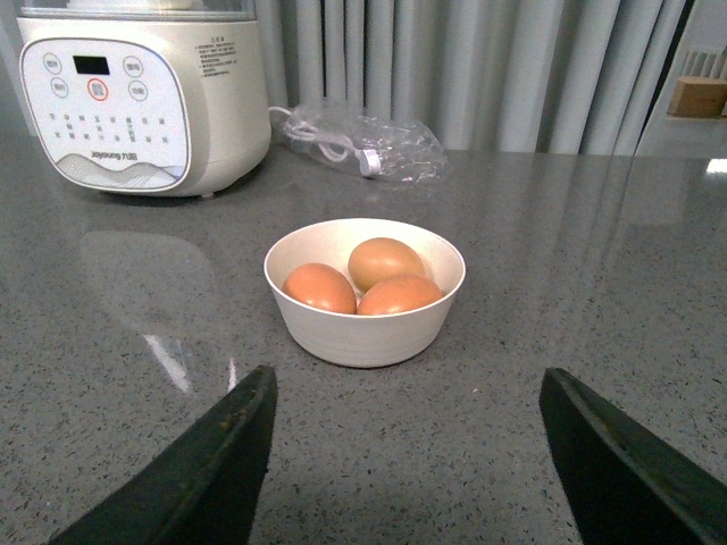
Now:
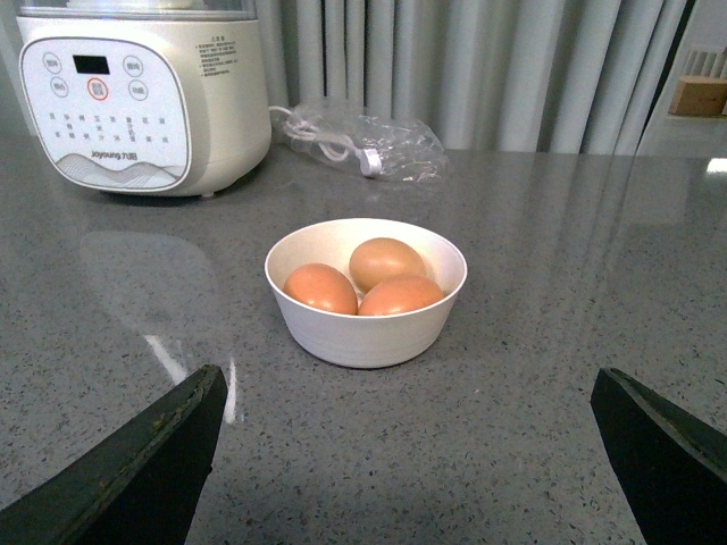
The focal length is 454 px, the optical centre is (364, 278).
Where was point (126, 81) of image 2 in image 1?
[126, 81]
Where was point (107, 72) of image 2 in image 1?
[107, 72]
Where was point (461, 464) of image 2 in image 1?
[459, 463]
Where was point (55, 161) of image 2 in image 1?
[55, 161]
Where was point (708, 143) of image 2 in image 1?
[707, 144]
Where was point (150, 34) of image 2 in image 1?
[150, 35]
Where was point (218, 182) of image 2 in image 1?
[218, 182]
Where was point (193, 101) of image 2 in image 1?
[193, 102]
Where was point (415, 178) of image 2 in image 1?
[414, 179]
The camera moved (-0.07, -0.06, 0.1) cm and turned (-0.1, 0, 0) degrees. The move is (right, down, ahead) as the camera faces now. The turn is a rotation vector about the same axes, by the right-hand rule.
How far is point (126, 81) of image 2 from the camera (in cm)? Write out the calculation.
Match in image 1: (126, 81)
Lens distortion: small
With the camera's turn undone = (126, 81) rotated by (0.1, 0, 0) degrees = (126, 80)
Shift in y = 80 - 81 = -1 px, too small to triangulate
Depth by eye ≈ 38.2 cm
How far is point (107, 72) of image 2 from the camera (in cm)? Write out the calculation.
Match in image 1: (107, 72)
Lens distortion: small
With the camera's turn undone = (107, 72) rotated by (0.1, 0, 0) degrees = (107, 71)
Shift in y = 71 - 72 = -1 px, too small to triangulate
Depth by eye ≈ 37.9 cm
